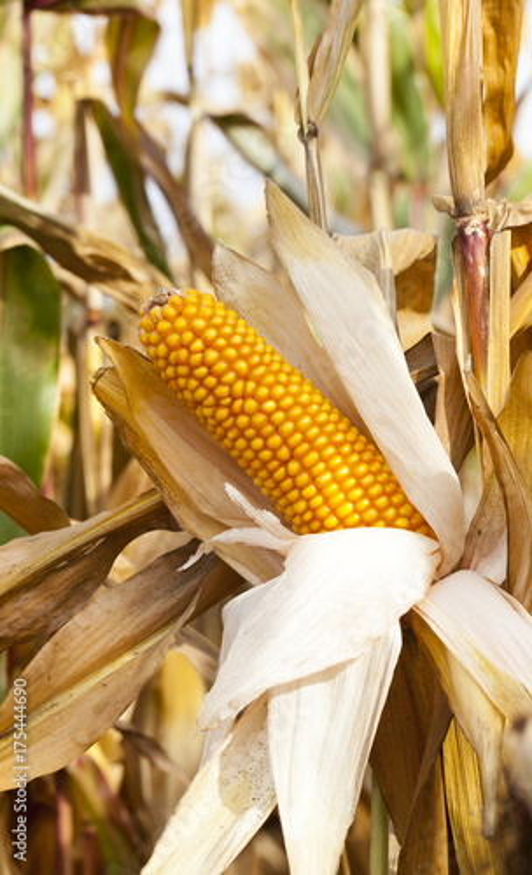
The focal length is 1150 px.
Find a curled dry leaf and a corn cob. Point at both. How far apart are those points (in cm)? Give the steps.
Curled dry leaf: pixel (181, 457), depth ≈ 47.1 cm
Corn cob: pixel (272, 419), depth ≈ 43.8 cm
Offset in the image plane ≈ 4.0 cm
Depth offset = 47.1 − 43.8 = 3.3 cm
Distance = √(offset in the image plane² + depth offset²) = √(4.0² + 3.3²) = 5.2 cm
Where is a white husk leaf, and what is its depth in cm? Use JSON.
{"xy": [370, 366], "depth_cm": 44.7}
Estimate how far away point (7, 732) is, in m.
0.47
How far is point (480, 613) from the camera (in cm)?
40.1
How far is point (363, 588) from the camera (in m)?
0.41
